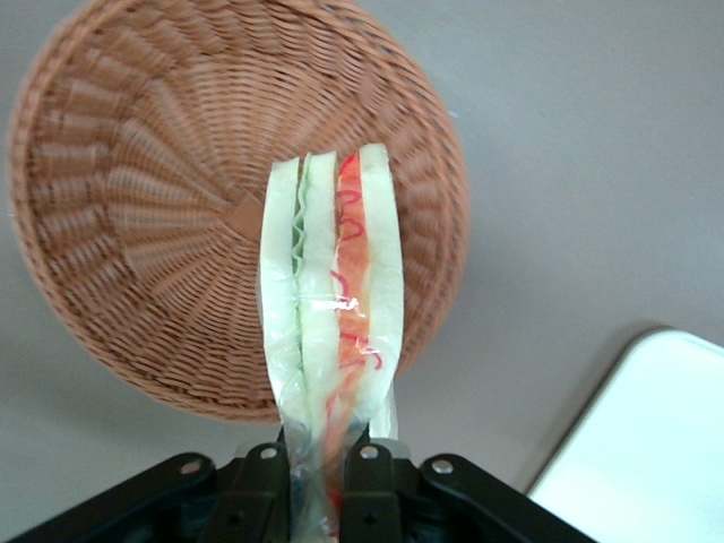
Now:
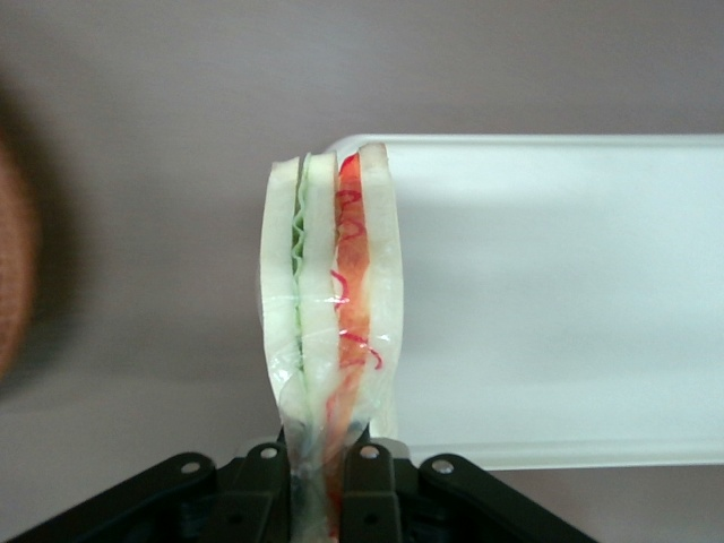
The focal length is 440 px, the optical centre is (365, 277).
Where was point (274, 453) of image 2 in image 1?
on the gripper
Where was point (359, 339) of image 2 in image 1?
moved
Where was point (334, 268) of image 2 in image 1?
moved
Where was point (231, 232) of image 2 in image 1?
[536, 350]
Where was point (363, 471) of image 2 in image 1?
on the gripper
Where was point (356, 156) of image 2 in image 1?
moved
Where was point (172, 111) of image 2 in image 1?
[553, 250]
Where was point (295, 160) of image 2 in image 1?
moved
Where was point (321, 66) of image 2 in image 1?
[681, 267]
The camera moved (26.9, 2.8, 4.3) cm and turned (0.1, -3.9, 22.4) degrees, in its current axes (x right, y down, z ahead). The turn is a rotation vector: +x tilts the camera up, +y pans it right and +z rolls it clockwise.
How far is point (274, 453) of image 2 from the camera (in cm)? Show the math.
Match in image 1: it moves with the camera, so can't triangulate
Depth by eye ≈ 11.7 cm
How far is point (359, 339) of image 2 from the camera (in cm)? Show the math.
Match in image 1: it moved, so can't triangulate
Depth by eye ≈ 13.5 cm
